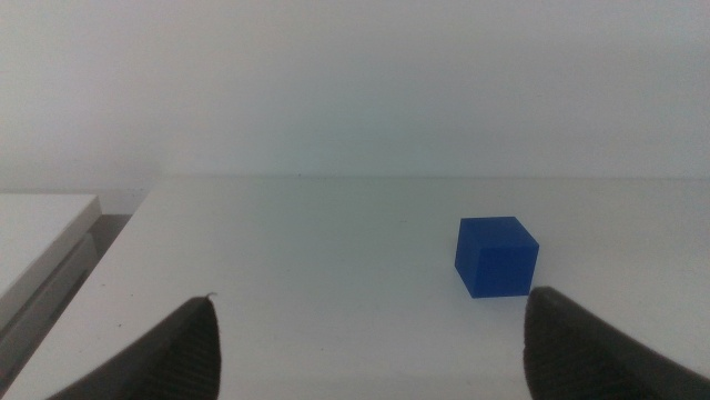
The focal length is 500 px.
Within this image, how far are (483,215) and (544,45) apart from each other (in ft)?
0.687

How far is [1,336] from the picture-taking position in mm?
410

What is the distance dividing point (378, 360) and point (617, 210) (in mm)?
376

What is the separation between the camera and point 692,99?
0.621m

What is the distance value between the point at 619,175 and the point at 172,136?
57.5 centimetres

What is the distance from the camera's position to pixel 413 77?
1.943 ft

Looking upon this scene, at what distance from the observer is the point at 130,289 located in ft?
1.407

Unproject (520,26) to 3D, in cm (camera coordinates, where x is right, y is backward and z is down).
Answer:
(18.8, -57.2, -19.7)

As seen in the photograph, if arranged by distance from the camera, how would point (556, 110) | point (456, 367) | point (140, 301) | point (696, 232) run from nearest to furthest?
point (456, 367), point (140, 301), point (696, 232), point (556, 110)

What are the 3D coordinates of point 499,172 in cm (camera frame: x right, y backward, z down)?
(18.9, -65.6, -3.6)

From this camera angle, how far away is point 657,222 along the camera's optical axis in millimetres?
563

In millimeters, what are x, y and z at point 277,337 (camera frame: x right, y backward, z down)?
(-58, -383, 104)

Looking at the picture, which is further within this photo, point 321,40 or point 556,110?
point 556,110

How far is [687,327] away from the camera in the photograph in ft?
1.329

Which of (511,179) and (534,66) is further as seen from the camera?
(511,179)

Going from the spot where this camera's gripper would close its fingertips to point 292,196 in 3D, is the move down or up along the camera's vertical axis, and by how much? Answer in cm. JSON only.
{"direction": "up", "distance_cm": 3.6}

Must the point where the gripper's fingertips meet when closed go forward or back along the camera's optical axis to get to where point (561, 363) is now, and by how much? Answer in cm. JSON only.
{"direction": "back", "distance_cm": 2.1}

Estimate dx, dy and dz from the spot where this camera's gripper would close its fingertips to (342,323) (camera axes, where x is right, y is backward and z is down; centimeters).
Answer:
(-1.4, -27.9, 6.7)

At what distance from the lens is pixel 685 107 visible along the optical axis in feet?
2.051

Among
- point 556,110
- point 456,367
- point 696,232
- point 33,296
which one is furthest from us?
point 556,110

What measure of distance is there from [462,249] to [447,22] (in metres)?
0.272

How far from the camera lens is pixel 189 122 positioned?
606 mm

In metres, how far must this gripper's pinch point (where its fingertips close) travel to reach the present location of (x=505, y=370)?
0.276

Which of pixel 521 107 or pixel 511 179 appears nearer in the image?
pixel 521 107

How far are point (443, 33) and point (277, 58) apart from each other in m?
0.190

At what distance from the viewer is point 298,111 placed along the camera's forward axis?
605 mm

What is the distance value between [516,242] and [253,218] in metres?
0.276
